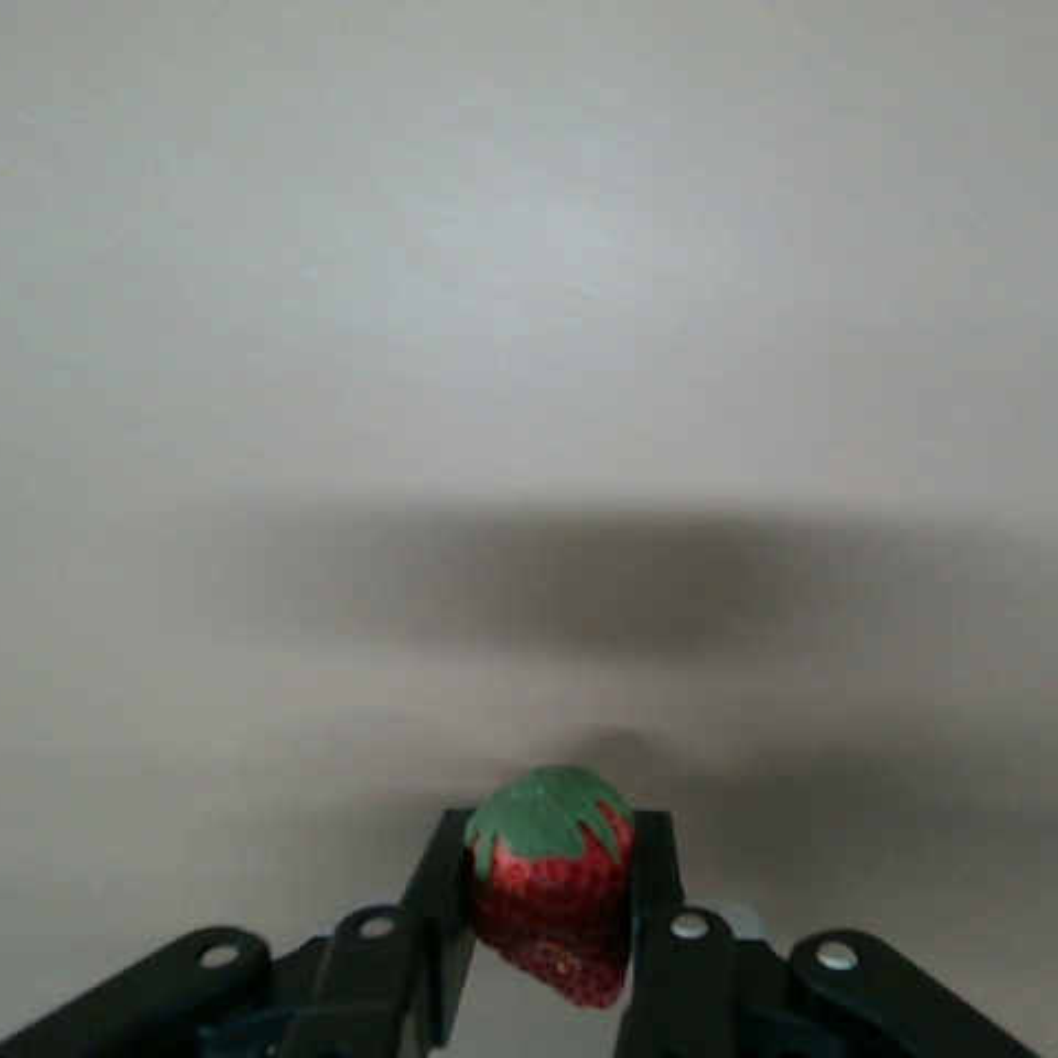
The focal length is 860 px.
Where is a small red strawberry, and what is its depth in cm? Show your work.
Position in the image: (552, 884)
Endpoints: (549, 768), (549, 986)
Span in the image = 986 − 768 = 218 px
Actual span ≈ 3.3 cm
Distance from the camera = focal length × actual span ÷ span in the image = 860 × 3.3 ÷ 218 = 13.0 cm
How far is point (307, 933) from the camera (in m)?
0.192
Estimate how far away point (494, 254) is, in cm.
17.0
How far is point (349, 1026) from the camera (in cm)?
8.9
